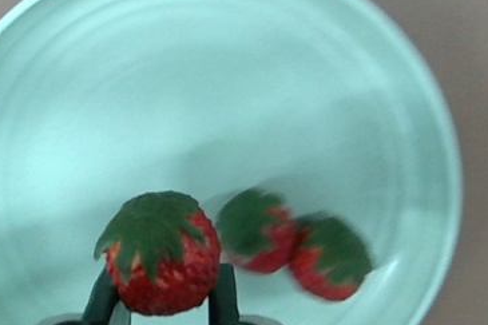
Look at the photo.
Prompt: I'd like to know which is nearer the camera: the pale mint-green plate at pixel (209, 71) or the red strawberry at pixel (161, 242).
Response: red strawberry

